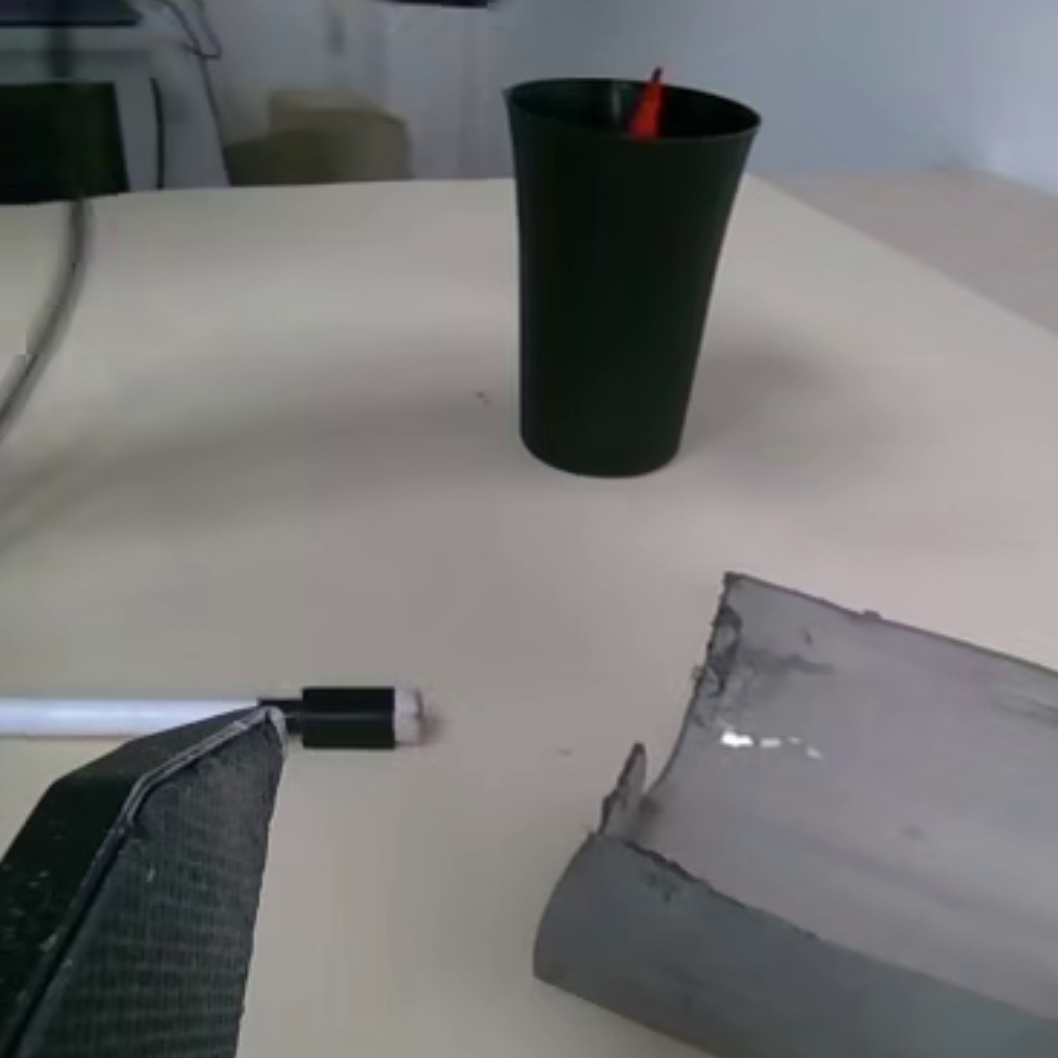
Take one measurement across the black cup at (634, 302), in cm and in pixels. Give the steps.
Real span ≈ 12.6 cm
Edges: (634, 82), (634, 474)
Apparent span = 474 - 82 = 392 px
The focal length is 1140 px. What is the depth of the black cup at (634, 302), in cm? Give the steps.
Depth = focal length * real span / apparent span = 1140 * 12.6 / 392 = 36.6 cm
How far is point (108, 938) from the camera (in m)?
0.07
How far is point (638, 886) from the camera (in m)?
0.21
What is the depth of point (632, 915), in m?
0.21
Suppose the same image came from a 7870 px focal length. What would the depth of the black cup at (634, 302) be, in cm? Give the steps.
Depth = focal length * real span / apparent span = 7870 * 12.6 / 392 = 253.0 cm
